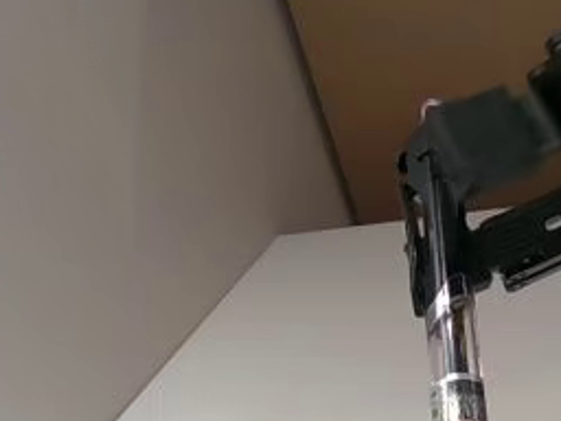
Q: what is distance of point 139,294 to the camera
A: It's about 27.4 inches away.
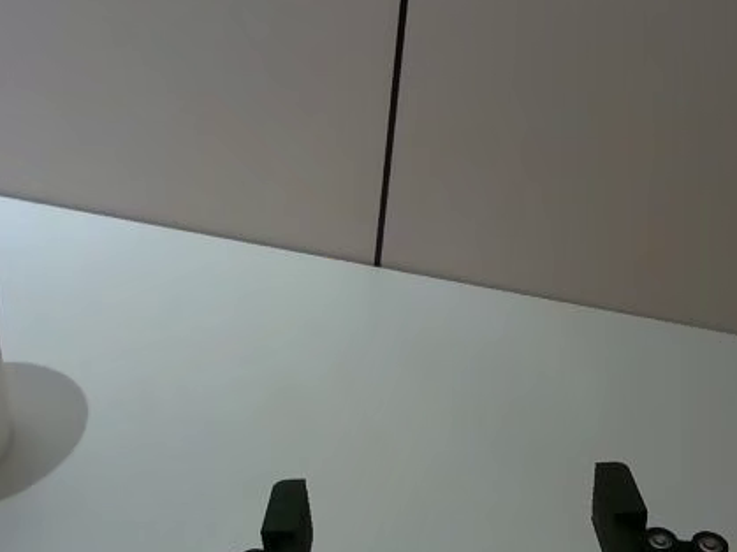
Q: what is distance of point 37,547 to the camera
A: It's about 12.5 inches away.
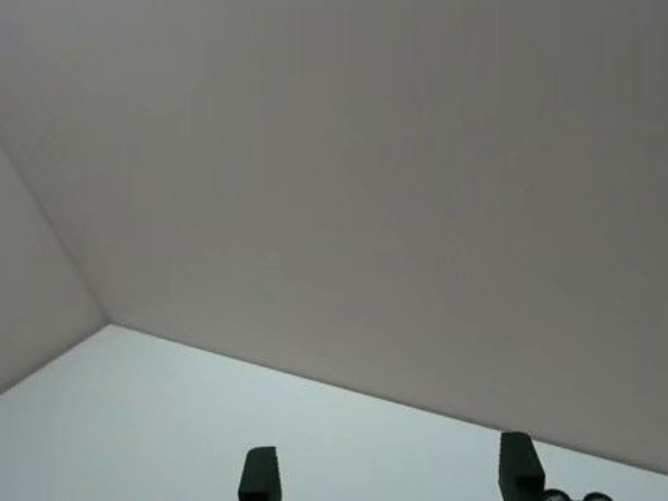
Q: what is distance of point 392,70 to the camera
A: It's about 13.4 inches away.
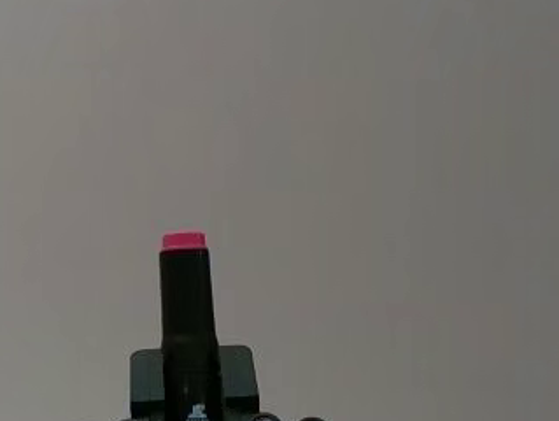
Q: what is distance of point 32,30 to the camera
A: It's about 13.1 inches away.
